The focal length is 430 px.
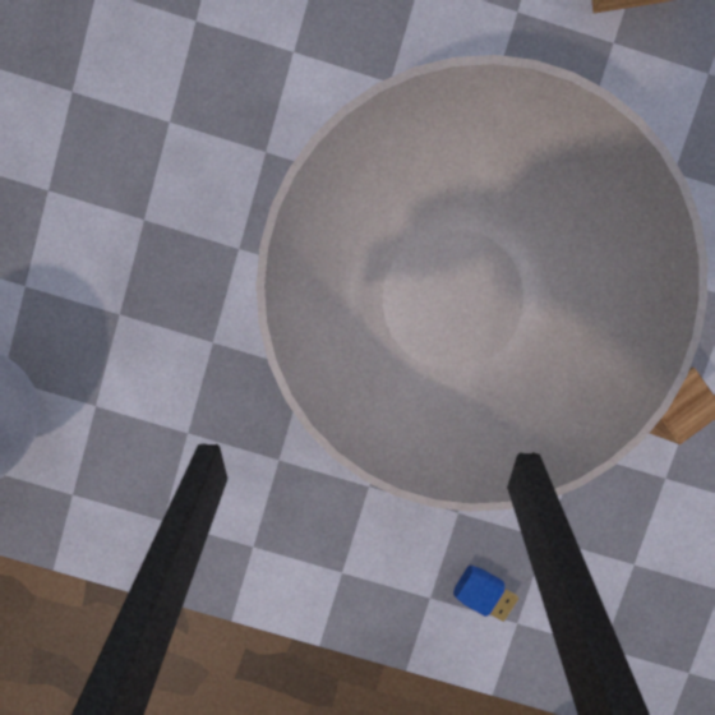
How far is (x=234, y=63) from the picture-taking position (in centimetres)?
19.4

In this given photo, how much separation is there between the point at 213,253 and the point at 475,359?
13.2 centimetres

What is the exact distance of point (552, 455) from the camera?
0.562 ft

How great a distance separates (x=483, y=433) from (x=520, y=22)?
18.5 cm

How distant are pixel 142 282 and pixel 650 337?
22.0 cm

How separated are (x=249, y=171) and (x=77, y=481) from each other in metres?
0.171

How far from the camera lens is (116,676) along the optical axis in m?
0.068

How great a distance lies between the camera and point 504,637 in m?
0.215

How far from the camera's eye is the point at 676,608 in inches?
8.43

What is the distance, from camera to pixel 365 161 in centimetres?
17.0

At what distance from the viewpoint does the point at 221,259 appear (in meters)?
0.201

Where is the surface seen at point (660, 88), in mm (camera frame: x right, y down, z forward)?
(138, -123, 195)

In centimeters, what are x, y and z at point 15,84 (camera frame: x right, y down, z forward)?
(-15.5, -12.4, 19.5)

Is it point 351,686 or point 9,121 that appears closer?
point 9,121

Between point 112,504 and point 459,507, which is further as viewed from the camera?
point 112,504

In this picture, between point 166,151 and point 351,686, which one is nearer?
point 166,151

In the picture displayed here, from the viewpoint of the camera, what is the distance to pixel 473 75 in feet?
0.493
